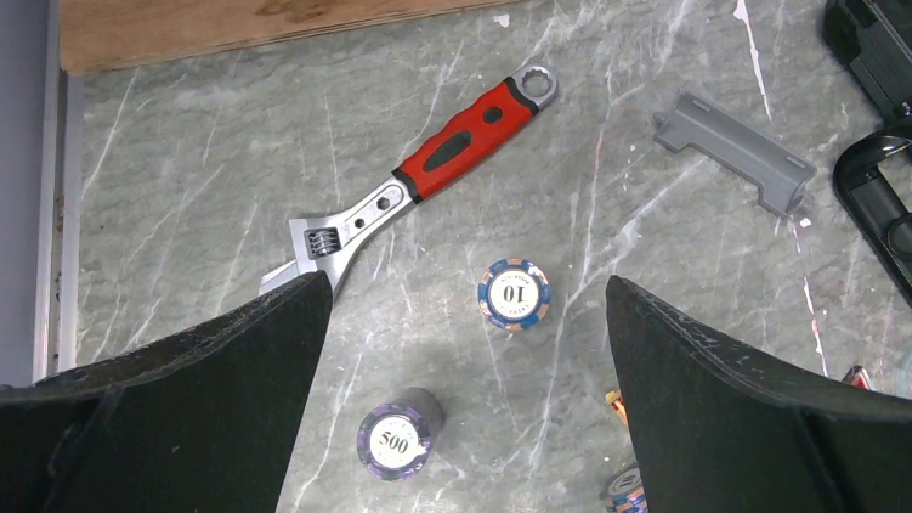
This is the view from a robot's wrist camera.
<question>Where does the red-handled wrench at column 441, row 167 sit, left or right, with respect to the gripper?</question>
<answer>left</answer>
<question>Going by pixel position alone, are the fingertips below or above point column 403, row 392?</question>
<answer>above</answer>
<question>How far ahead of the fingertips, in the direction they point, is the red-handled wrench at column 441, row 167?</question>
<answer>18 centimetres</answer>
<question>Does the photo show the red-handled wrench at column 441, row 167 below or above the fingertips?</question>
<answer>above</answer>
